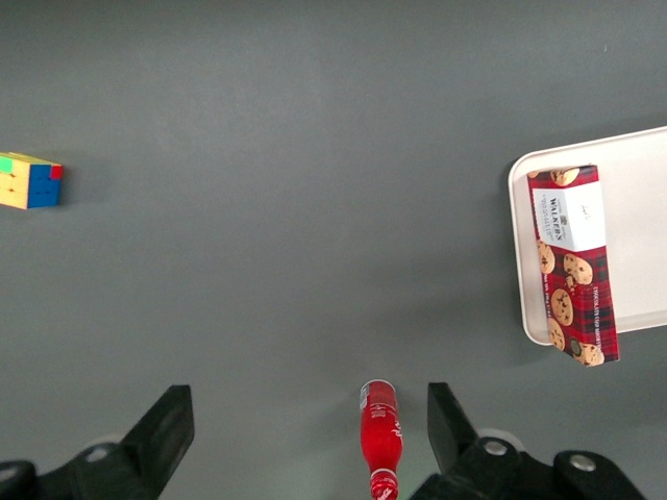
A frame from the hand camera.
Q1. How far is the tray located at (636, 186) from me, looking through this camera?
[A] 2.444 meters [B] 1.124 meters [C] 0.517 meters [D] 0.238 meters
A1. C

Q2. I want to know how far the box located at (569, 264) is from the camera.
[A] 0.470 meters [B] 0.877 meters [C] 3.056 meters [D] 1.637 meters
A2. A

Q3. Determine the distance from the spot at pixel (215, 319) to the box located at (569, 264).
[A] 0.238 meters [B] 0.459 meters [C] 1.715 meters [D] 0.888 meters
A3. B

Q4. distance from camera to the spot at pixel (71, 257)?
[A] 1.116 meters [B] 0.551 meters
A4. B

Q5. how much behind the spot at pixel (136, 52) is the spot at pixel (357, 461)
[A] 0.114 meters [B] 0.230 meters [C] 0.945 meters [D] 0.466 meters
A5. A

